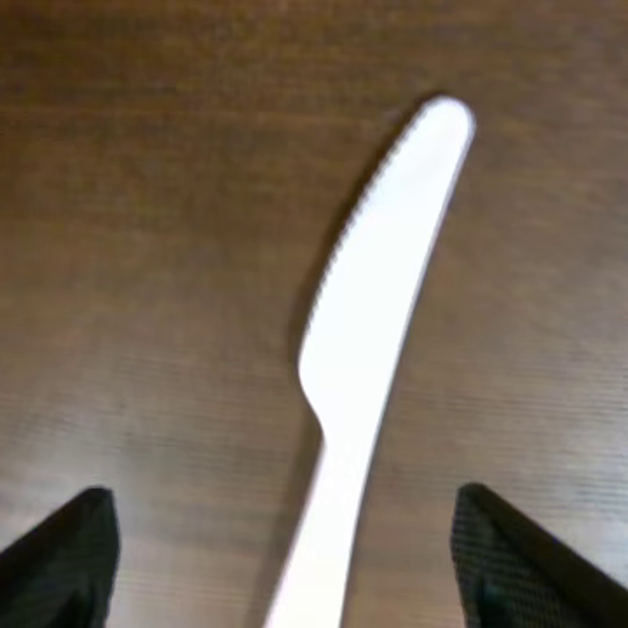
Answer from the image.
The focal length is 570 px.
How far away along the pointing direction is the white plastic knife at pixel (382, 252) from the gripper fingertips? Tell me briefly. 52 mm or so.
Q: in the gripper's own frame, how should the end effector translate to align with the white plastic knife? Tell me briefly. Correction is 22 mm right and 28 mm up.
